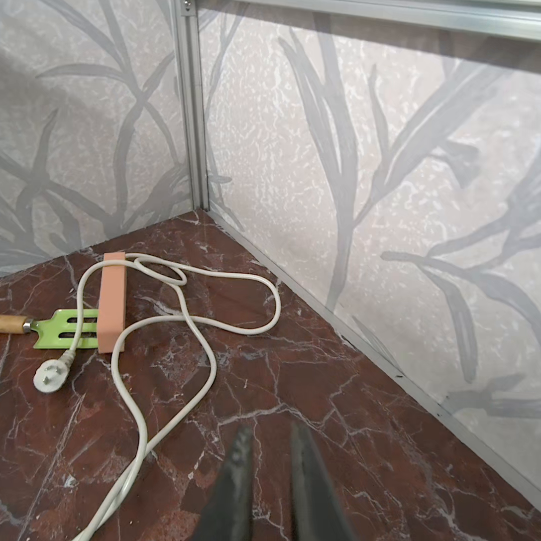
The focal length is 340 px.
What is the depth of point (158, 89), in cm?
62.3
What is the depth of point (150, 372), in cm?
43.6
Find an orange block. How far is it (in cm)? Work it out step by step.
Pixel: (116, 272)
Edge pixels: (108, 353), (114, 266)
Apparent size = √((114 − 108)² + (353 − 266)²) = 87 px
Physical size ≈ 12.3 cm
Distance from the camera = focal length × physical size ÷ apparent size = 340 × 12.3 ÷ 87 = 48.1 cm
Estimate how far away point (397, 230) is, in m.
0.412
